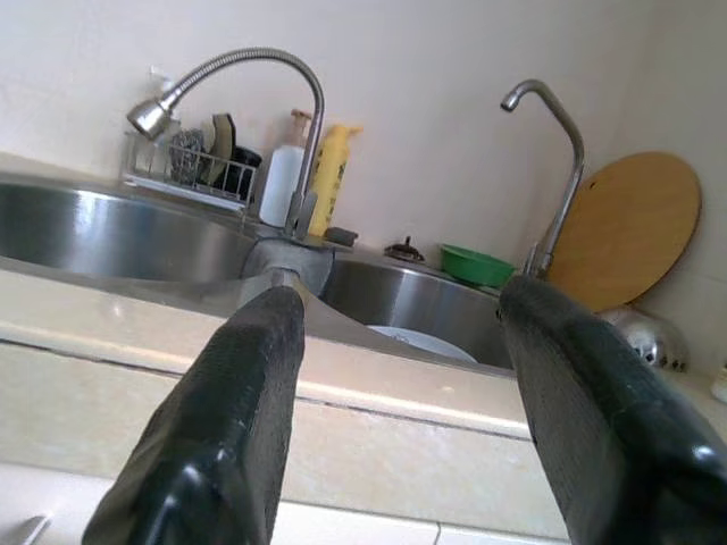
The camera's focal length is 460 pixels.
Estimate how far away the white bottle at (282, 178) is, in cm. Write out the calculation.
Actual span ≈ 19.6 cm
Opposite edges: (271, 224), (299, 110)
Span in pixels = √((299 − 271)² + (224 − 110)²) = 117 px
Distance from the camera = focal length × actual span ÷ span in pixels = 460 × 19.6 ÷ 117 = 77.1 cm
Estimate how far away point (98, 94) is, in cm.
77.4
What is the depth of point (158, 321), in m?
0.30
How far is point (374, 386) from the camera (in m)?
0.29
